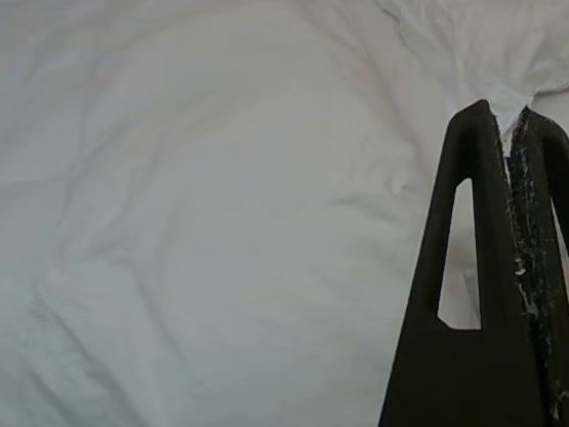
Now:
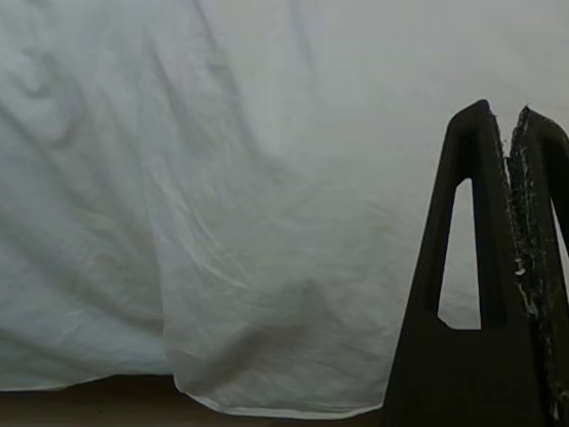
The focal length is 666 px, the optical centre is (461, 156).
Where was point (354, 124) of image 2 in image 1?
[225, 386]
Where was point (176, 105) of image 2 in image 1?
[67, 413]
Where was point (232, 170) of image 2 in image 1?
out of view
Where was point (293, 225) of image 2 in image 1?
out of view
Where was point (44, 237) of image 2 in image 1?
out of view
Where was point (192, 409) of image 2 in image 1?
out of view
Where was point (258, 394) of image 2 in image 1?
out of view
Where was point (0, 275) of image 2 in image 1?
out of view
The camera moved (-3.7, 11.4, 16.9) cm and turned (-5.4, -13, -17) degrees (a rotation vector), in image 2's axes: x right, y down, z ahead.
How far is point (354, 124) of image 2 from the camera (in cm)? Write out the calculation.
Same point in image 1: (225, 386)
Lens distortion: small
Corrected for the turn = (225, 386) rotated by (5.4, 13, 17) degrees = (344, 256)
Shift in y = 256 − 124 = 132 px
Pixels from centre = 256 − 156 = 100 px
Depth = (focal length × move down − pixels from centre × move ahead) ÷ shift = (666 × 11.4 − 100 × 16.9) ÷ 132 = (7592.4 − 1690) ÷ 132 = 5902.4 ÷ 132 = 44.7 cm
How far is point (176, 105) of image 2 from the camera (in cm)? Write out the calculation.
Same point in image 1: (67, 413)
Lens distortion: small
Corrected for the turn = (67, 413) rotated by (5.4, 13, 17) degrees = (214, 233)
Shift in y = 233 − 105 = 128 px
Pixels from centre = 233 − 156 = 77 px
Depth = (focal length × move down − pixels from centre × move ahead) ÷ shift = (666 × 11.4 − 77 × 16.9) ÷ 128 = (7592.4 − 1301.3) ÷ 128 = 6291.1 ÷ 128 = 49.1 cm
